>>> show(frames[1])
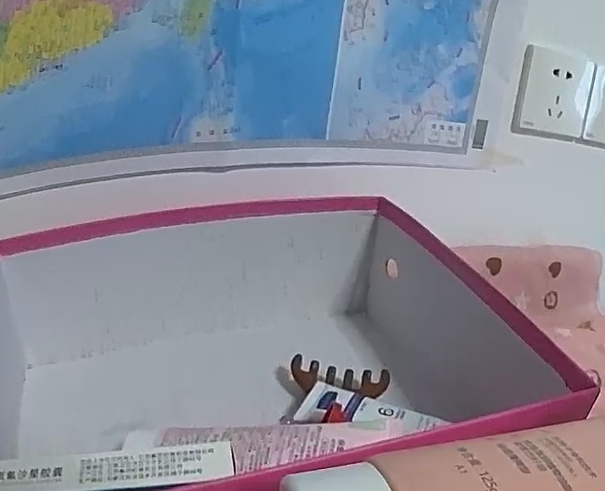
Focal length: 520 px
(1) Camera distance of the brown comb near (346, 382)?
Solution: 33.6 cm
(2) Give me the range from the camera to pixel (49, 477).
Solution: 16.2 cm
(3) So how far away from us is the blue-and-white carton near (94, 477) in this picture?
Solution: 16.3 cm
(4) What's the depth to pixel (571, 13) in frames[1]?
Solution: 42.2 cm
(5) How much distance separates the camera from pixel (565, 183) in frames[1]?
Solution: 49.8 cm
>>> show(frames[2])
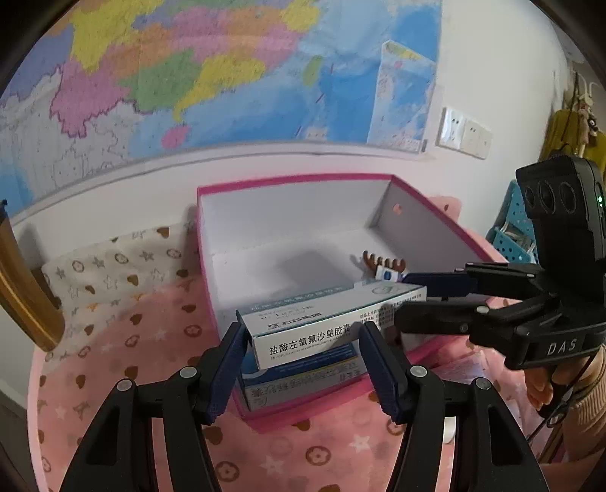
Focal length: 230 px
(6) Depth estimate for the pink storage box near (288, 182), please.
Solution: 28.0 cm
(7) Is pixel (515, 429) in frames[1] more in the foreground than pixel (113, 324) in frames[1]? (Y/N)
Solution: Y
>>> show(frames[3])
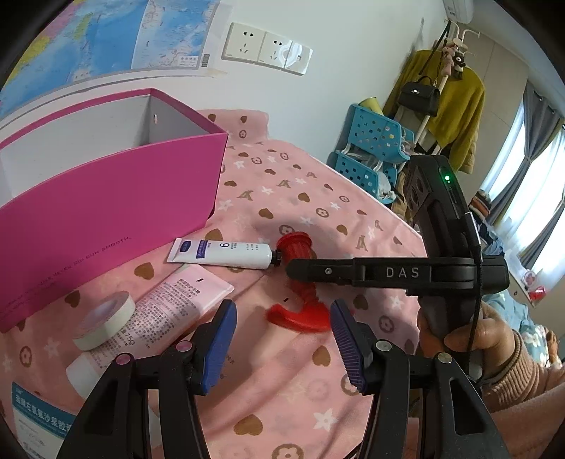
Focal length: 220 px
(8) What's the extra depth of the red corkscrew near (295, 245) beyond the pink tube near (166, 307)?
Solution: 7.6 cm
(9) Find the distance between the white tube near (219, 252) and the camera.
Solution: 18.6 cm
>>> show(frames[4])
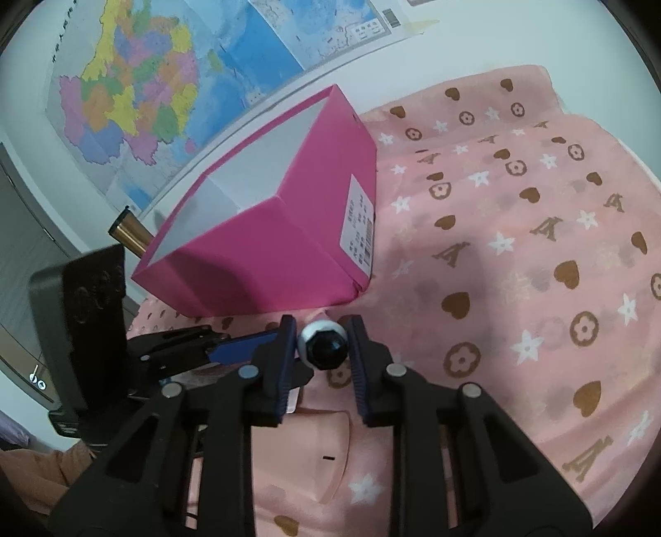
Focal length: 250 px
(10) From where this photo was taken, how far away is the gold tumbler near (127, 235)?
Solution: 48.3 cm
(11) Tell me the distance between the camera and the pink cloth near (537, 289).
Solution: 10.7 cm
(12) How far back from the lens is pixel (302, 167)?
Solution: 14.6 cm
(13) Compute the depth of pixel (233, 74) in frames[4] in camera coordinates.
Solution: 29.9 cm
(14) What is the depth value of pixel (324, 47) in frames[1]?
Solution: 38.4 cm
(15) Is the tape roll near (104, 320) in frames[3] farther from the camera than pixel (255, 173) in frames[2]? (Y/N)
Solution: N
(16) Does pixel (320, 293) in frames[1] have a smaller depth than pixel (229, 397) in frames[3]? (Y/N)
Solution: N
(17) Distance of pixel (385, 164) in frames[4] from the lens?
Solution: 29.2 cm
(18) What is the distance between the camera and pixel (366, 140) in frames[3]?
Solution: 72.0 cm
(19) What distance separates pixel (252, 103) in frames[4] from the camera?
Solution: 33.6 cm
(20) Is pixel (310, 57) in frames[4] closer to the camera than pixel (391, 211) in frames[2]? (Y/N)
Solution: Y
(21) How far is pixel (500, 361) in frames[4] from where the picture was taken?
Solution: 9.9 cm
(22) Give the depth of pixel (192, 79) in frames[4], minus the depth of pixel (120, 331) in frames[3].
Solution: 20.5 cm
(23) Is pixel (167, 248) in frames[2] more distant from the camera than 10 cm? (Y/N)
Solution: Y
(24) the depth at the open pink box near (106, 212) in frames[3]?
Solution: 11.7 cm
